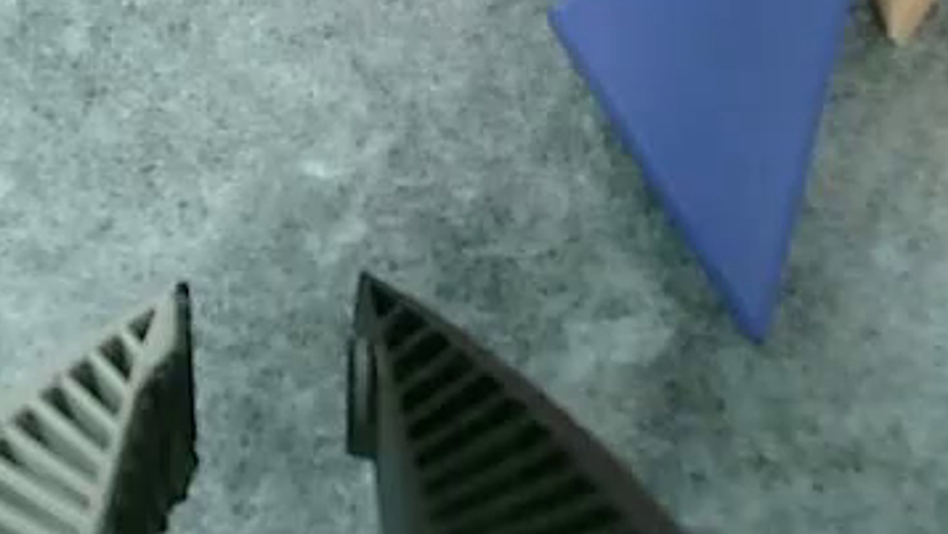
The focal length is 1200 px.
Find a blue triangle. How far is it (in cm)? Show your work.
Location: (702, 41)
Edges: (557, 5), (830, 73)
Size in the image = √((830 - 557)² + (73 - 5)²) = 281 px
Physical size ≈ 3.3 cm
Depth = focal length × physical size / size in the image = 1200 × 3.3 / 281 = 14.1 cm
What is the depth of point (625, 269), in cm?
15.1
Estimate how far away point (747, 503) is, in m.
0.144
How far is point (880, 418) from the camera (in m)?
0.146
